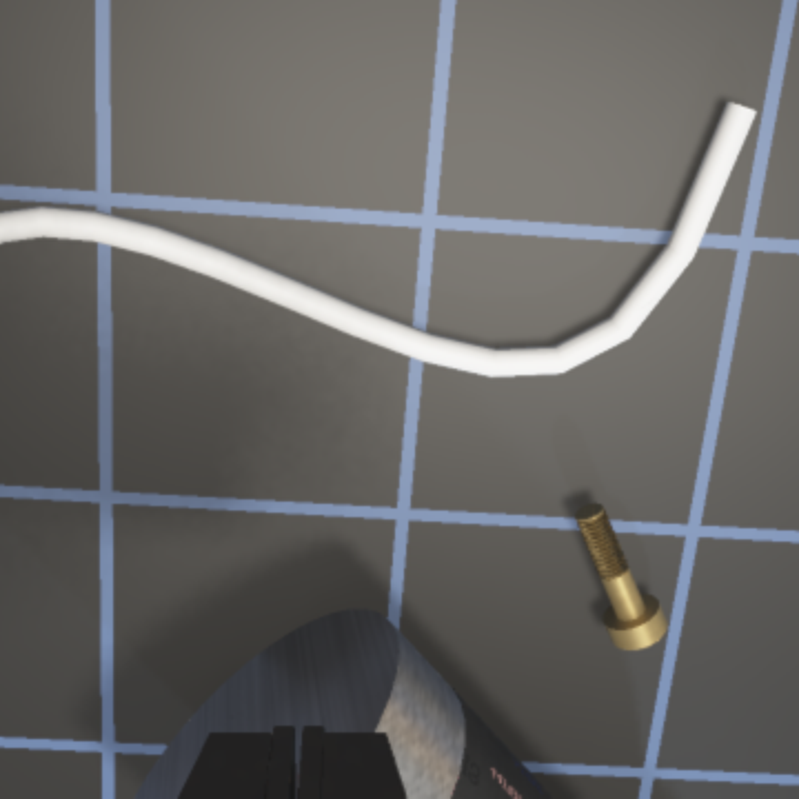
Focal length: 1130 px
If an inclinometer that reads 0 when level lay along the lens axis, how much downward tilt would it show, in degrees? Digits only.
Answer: 70
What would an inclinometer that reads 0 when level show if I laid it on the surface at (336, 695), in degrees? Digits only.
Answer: 90
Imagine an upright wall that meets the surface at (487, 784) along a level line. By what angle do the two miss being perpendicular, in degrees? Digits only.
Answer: 73
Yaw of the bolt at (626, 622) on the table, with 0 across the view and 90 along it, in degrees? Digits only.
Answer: 66
